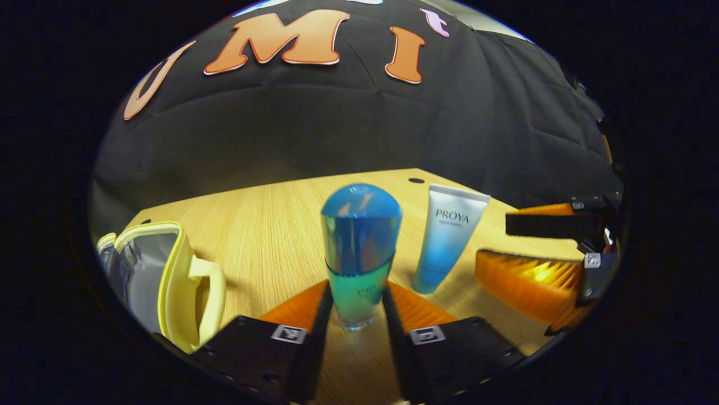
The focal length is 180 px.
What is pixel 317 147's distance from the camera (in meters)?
0.49

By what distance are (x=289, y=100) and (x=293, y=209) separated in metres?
0.33

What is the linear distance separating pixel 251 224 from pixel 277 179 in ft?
0.79

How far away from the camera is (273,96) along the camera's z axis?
344 mm

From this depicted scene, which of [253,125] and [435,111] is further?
[435,111]

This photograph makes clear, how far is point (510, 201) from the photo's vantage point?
0.68 meters

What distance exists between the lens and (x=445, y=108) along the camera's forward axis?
19.20 inches

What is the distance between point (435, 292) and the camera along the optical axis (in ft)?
0.57

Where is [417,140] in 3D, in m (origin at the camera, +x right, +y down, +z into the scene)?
(0.205, -0.262, 0.579)

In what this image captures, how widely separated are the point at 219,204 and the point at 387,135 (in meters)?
0.57

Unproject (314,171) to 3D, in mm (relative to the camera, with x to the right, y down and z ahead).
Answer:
(-138, -120, 537)

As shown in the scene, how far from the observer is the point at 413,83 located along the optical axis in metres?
0.45

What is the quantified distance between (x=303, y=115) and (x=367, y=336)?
534mm

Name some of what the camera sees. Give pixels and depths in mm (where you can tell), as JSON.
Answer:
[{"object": "small yellow-rimmed suitcase", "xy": [163, 275]}, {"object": "blue-green bottle", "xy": [359, 253], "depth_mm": 83}, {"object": "wooden table", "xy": [264, 214], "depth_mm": 334}]

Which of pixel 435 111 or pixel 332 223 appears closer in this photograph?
pixel 332 223

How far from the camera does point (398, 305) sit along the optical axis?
0.10 metres

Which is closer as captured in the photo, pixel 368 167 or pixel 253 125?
pixel 253 125

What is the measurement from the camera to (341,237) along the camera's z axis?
0.08 metres
